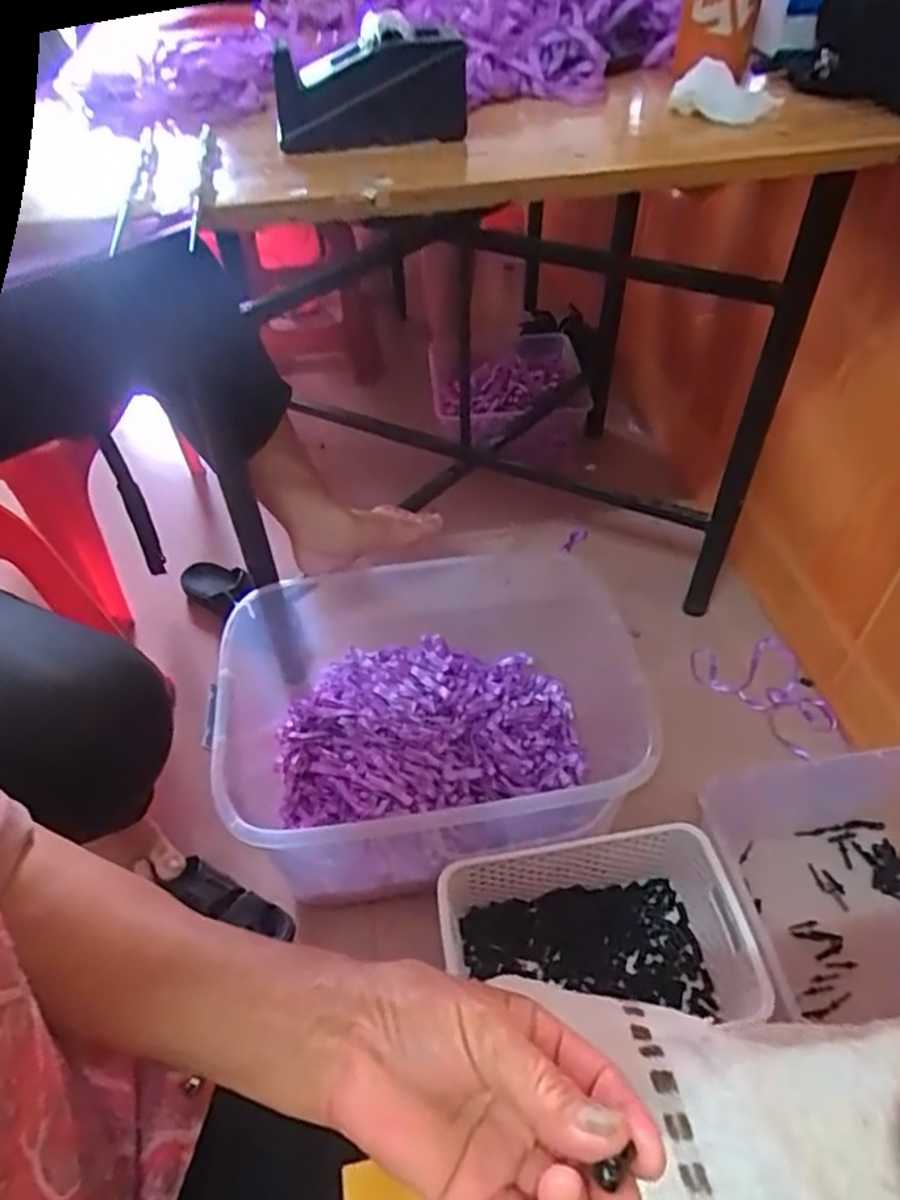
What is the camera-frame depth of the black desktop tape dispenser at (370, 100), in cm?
56.8
